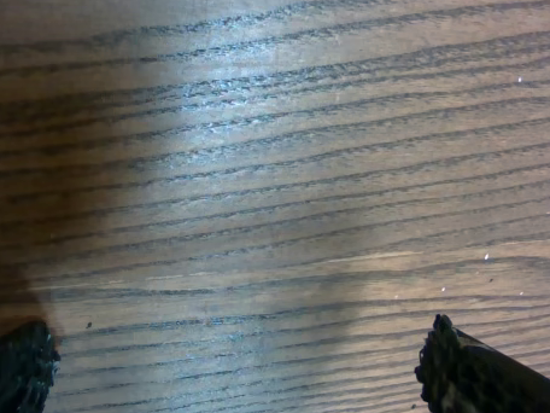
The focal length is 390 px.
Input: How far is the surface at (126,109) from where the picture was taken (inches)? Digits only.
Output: 3.5
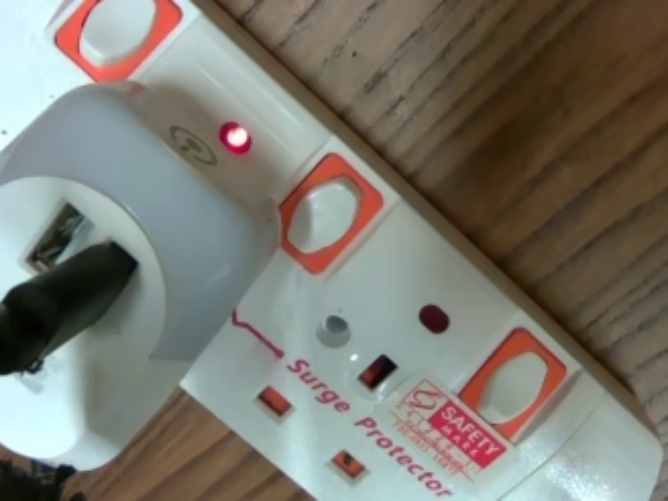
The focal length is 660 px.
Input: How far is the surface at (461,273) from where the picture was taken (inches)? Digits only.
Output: 5.3
